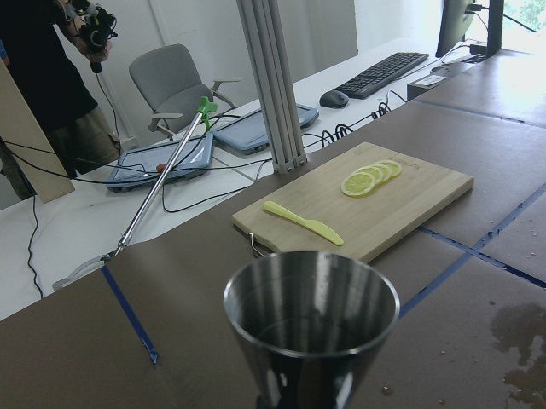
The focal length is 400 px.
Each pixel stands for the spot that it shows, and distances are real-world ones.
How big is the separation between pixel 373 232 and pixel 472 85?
0.63 meters

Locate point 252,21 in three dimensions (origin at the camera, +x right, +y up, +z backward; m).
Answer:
(-0.032, 0.292, -0.626)

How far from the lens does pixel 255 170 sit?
105.2 centimetres

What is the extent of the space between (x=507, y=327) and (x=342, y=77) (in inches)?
50.03

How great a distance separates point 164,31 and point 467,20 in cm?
172.1

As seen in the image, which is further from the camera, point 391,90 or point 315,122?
point 391,90

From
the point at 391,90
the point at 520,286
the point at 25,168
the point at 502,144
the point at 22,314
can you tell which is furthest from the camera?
the point at 391,90

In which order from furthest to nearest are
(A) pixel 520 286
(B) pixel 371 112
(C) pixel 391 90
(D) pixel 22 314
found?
(C) pixel 391 90 > (B) pixel 371 112 > (D) pixel 22 314 > (A) pixel 520 286

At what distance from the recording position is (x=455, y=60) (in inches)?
51.97

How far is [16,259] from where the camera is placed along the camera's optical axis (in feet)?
3.03

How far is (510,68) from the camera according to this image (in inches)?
40.30

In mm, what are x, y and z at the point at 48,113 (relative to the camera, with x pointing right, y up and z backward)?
(-747, 309, -1314)

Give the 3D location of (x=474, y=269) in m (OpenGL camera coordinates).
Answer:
(0.254, -0.080, -0.501)

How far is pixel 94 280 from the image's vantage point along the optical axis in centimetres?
63.0

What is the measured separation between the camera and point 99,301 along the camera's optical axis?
588 millimetres

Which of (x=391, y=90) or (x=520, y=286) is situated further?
(x=391, y=90)

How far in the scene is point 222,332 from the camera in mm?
497

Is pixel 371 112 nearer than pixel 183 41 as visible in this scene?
Yes

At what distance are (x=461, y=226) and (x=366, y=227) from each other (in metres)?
0.13

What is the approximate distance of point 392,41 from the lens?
6.015 feet

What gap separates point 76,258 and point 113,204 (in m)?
0.21

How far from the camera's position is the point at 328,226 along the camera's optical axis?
0.60 m

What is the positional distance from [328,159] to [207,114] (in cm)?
61.3
